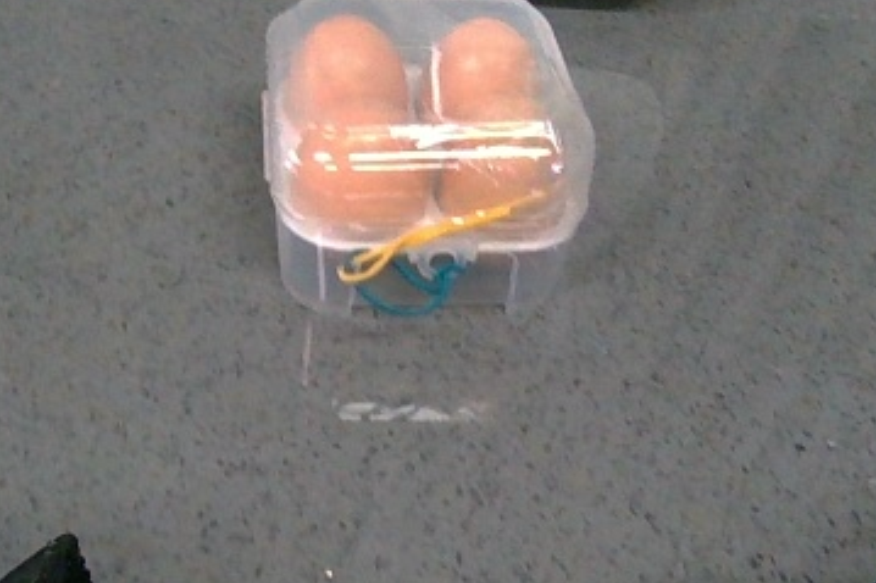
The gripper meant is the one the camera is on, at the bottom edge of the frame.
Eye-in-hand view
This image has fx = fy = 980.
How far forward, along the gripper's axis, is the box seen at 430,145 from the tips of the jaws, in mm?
202 millimetres
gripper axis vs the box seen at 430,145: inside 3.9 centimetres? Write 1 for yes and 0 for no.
1
